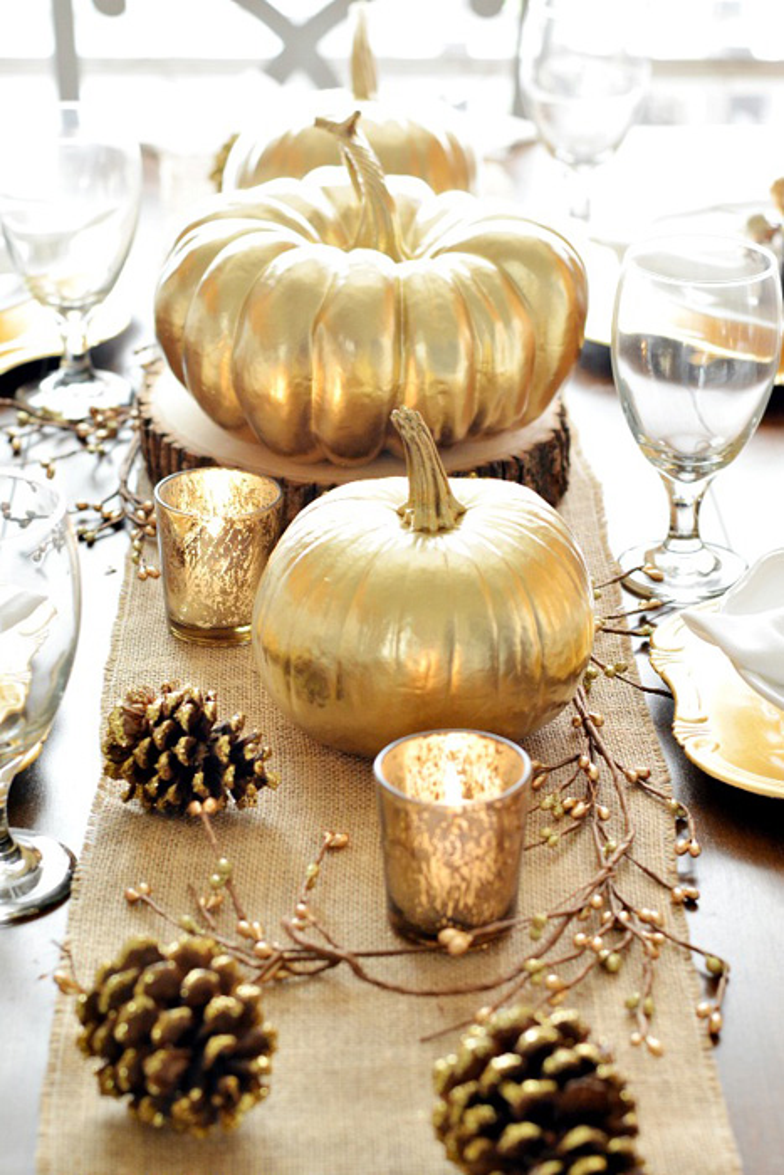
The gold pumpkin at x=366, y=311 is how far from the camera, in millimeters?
From the lens, the gold pumpkin at x=366, y=311 is about 1213 mm away.
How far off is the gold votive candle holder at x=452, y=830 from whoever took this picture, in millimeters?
From the lens, the gold votive candle holder at x=452, y=830 is about 894 mm away.
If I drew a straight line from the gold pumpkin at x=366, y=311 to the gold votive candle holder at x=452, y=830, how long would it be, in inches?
Measured point to point, the gold pumpkin at x=366, y=311 and the gold votive candle holder at x=452, y=830 are 15.7 in apart.
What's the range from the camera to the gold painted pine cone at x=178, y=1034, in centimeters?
The gold painted pine cone at x=178, y=1034 sits 82.4 cm from the camera.
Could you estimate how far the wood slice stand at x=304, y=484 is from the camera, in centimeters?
Seen from the camera, the wood slice stand at x=304, y=484 lies at a depth of 126.0 cm.
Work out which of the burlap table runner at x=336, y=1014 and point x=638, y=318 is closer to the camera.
Of the burlap table runner at x=336, y=1014 and point x=638, y=318, nearest the camera position is the burlap table runner at x=336, y=1014.
